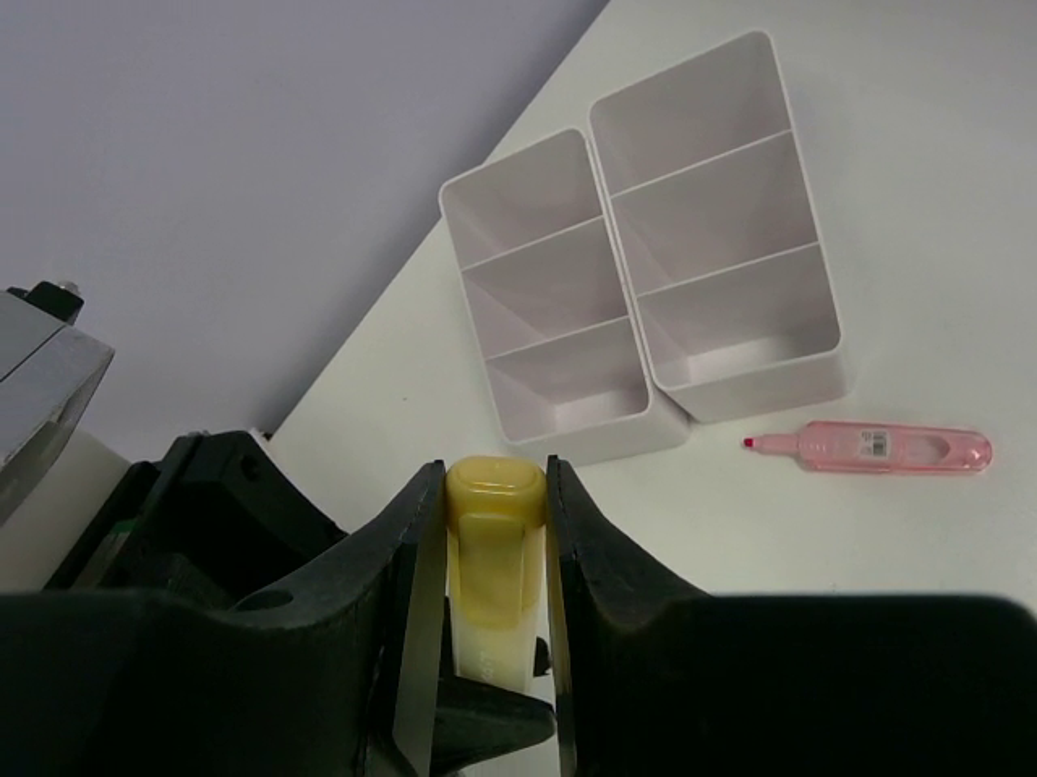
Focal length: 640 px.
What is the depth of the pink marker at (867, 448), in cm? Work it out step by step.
Actual size ≈ 2.4 cm
Opposite edges: (867, 471), (869, 424)
Apparent size = √((869 - 867)² + (471 - 424)²) = 47 px
Depth = focal length × actual size / apparent size = 640 × 2.4 / 47 = 32.7 cm
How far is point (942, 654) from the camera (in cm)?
3.2
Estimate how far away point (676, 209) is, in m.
0.348
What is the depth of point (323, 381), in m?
0.582
